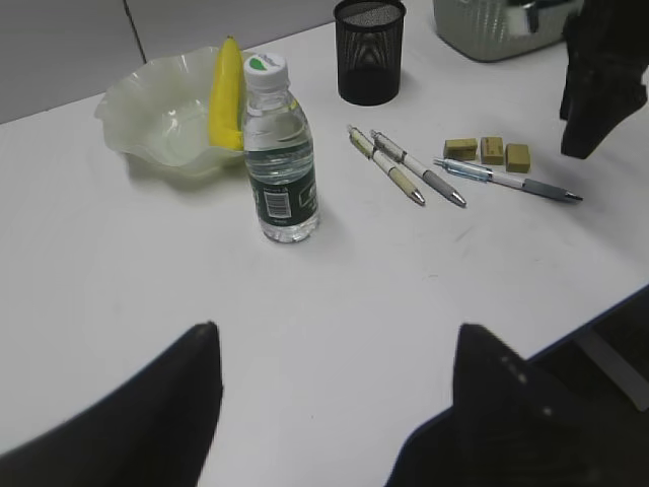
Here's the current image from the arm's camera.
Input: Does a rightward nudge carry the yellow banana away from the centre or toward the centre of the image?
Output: Toward the centre.
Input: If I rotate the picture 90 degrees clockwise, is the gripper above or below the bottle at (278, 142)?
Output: Below.
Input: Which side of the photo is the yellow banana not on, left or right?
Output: Right.
